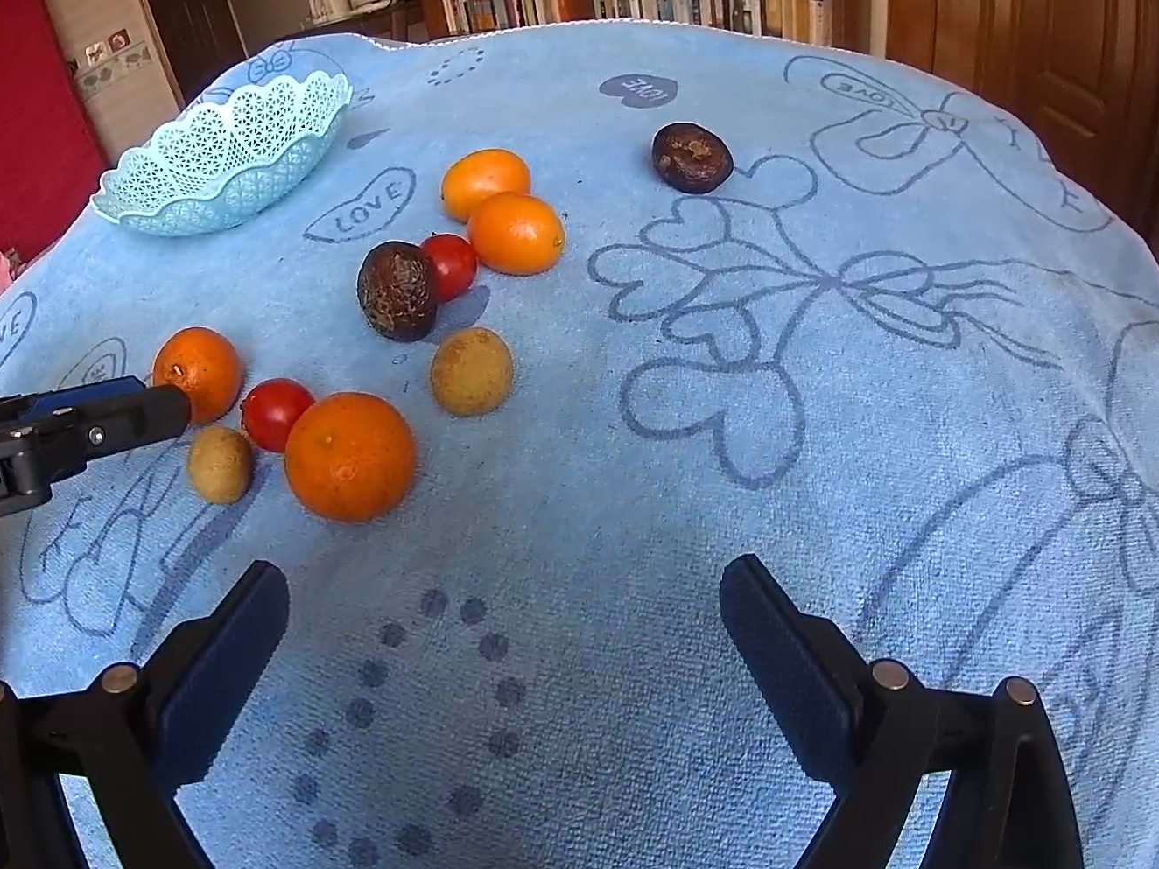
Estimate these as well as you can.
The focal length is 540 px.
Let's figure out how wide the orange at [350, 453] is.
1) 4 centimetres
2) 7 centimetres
1
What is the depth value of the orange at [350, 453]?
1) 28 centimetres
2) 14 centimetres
2
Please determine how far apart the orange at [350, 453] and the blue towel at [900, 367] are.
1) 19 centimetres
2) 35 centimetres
1
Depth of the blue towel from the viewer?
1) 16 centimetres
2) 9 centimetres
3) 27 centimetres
1
